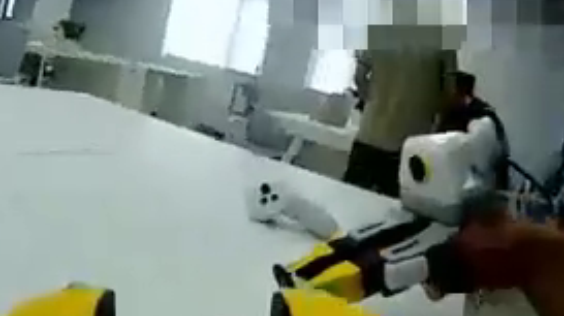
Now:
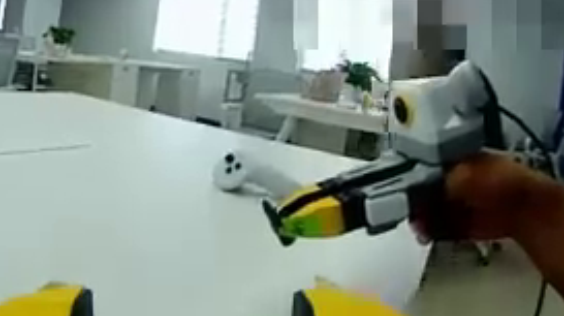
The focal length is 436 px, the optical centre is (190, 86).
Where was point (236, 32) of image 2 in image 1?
[246, 44]
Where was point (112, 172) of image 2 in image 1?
[140, 190]
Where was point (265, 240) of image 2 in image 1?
hidden
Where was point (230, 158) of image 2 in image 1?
[265, 188]
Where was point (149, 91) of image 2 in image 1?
[154, 96]
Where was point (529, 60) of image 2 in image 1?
[538, 104]
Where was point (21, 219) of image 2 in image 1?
[51, 244]
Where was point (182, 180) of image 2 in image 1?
[213, 205]
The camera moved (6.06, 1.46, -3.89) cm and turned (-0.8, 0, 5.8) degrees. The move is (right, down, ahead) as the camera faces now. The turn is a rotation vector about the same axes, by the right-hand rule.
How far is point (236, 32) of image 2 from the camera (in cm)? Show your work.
In image 1: (246, 44)
Lens distortion: small
With the camera's turn undone = (246, 44) rotated by (0.8, 0, -5.8) degrees = (241, 32)
Parallax in x = 241 - 236 = 5 px, too small to triangulate
Depth ≈ 519.0 cm
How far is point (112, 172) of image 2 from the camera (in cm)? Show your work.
In image 1: (140, 190)
Lens distortion: small
With the camera's turn undone = (140, 190) rotated by (0.8, 0, -5.8) degrees = (151, 188)
Parallax in x = 151 - 112 = 39 px
Pixels from centre = 151 - 190 = -39 px
Depth = (focal length × move right - pixels from centre × move ahead) / parallax = (436 × 6.06 - (-39) × (-3.89)) / 39 = (2642.16 - 151.71) / 39 = 2490.45 / 39 = 63.9 cm
